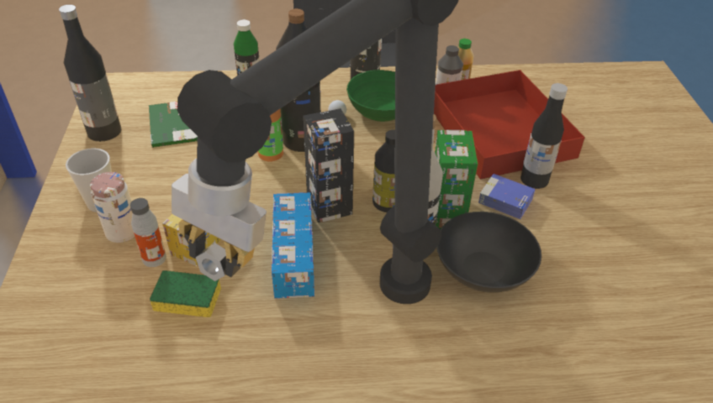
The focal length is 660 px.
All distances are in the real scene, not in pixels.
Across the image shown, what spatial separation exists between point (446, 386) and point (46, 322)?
0.672m

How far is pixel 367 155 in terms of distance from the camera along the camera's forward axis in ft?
4.753

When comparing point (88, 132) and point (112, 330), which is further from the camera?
point (88, 132)

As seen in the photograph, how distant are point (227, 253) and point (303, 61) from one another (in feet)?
0.809

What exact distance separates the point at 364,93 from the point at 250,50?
28.9 centimetres

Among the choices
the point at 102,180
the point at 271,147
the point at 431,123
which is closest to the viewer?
the point at 431,123

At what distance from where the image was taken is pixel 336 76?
1681mm

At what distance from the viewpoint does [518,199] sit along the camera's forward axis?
1.311 m

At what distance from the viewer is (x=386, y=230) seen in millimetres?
1079

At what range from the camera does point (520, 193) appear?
1324 millimetres

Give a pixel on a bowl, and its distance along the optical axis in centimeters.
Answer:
(373, 94), 160.0 centimeters

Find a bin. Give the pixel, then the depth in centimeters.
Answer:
(499, 119), 155.2 centimeters

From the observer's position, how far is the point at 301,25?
4.200 feet

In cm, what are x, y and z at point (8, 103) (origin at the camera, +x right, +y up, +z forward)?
(-133.6, 37.7, 252.5)

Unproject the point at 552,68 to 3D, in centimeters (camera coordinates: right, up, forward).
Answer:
(51.7, 35.1, 173.0)

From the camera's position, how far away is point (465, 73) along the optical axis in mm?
1615

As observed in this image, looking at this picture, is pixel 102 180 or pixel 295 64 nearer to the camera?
pixel 295 64

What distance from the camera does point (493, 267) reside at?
1210mm

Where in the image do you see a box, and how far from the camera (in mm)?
[506,196], 1317 mm

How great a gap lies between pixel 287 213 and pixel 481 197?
1.306ft
